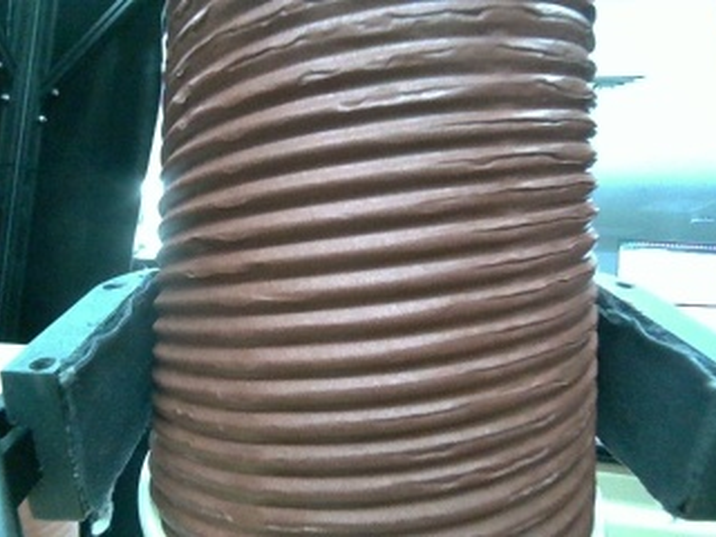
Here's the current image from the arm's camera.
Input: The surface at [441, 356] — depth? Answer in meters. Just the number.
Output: 0.060
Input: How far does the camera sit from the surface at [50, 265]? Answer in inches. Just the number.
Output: 50.5
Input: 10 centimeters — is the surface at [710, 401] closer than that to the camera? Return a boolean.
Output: true
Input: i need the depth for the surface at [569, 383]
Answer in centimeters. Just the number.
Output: 6.8
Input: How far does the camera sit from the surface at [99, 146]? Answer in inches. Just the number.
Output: 52.1
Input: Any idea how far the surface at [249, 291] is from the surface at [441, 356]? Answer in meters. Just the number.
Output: 0.025
